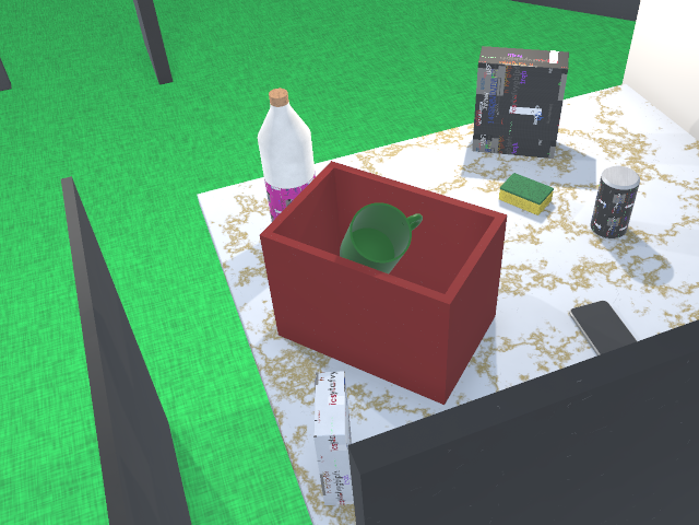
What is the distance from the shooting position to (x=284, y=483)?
5.911 feet

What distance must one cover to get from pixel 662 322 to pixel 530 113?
0.503 metres

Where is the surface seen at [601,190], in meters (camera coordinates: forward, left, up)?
(1.293, -0.444, 0.126)

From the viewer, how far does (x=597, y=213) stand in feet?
4.340

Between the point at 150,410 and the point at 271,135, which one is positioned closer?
the point at 271,135

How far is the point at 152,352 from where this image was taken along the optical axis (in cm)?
212.7

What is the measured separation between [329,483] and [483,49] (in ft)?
2.981

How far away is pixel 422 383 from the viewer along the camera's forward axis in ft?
3.599

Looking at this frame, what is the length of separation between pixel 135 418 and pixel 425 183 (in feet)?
2.309

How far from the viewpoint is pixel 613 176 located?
1.279 m

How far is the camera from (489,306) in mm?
1164

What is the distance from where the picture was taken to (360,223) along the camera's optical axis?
3.610 feet

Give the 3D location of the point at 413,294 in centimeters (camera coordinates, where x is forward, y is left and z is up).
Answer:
(97.7, -8.5, -4.3)

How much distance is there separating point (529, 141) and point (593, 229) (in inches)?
10.23

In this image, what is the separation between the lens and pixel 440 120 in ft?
9.519

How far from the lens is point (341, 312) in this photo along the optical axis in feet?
3.569

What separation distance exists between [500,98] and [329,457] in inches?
33.44

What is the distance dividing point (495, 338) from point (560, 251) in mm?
247

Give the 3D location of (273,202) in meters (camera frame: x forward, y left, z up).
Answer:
(1.288, 0.131, 0.103)
